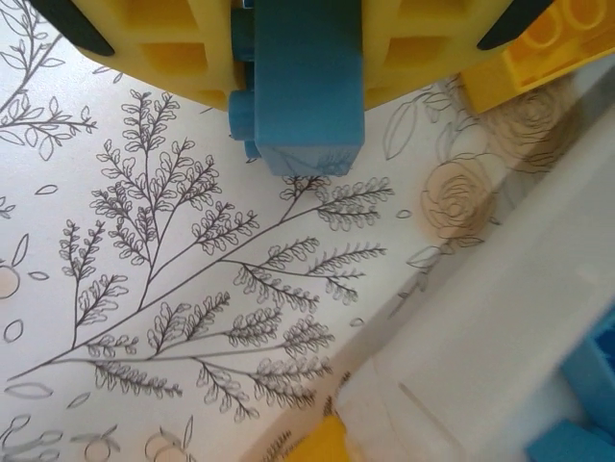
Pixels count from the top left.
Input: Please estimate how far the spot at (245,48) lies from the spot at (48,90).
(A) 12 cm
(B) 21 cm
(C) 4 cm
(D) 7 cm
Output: D
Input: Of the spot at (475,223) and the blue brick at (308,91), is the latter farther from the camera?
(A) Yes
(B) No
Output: B
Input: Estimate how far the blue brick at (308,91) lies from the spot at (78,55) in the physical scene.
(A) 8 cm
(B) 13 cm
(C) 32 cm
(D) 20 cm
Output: A
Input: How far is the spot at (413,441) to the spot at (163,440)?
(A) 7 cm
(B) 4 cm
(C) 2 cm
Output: A
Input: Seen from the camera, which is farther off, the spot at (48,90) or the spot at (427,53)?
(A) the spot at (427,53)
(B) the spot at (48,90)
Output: B
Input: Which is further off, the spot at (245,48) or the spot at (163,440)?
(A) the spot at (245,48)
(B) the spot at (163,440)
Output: B
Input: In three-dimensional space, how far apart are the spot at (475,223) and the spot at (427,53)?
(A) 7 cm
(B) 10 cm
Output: A
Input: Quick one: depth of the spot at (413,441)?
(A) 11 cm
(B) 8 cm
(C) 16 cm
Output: B
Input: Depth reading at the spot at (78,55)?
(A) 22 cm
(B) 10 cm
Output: B
